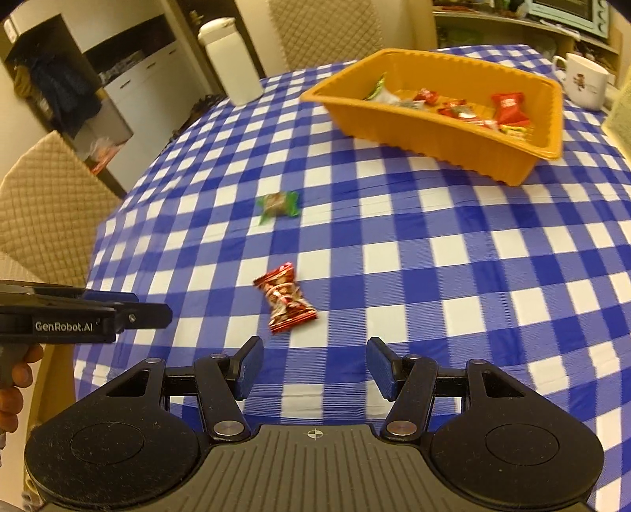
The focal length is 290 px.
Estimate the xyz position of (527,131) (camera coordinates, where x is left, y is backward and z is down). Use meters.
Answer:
(-0.265, -0.265, -0.176)

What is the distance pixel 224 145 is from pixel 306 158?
0.543 ft

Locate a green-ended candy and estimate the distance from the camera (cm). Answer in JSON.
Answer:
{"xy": [278, 205], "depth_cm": 27.6}

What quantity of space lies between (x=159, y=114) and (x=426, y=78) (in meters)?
2.527

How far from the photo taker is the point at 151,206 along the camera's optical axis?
351 millimetres

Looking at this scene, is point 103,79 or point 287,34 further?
point 103,79

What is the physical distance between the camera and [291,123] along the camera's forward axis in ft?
1.280

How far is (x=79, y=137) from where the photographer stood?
153.3 centimetres

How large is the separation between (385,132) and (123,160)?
7.193 feet

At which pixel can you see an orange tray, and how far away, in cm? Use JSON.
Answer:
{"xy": [426, 130], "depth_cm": 24.2}

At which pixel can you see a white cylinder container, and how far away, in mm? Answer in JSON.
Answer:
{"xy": [233, 63], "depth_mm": 427}

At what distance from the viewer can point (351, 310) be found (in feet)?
0.693

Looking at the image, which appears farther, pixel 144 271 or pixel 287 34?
pixel 287 34

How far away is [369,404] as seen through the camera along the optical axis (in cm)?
16.8

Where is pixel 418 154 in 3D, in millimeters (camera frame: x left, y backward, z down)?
(-110, -283, -126)

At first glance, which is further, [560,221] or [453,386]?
[560,221]

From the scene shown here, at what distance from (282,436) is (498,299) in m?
0.189

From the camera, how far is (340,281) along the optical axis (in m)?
0.227

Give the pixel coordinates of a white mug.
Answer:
(583,80)

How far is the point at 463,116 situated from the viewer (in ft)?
0.848

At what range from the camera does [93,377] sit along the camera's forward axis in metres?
0.236
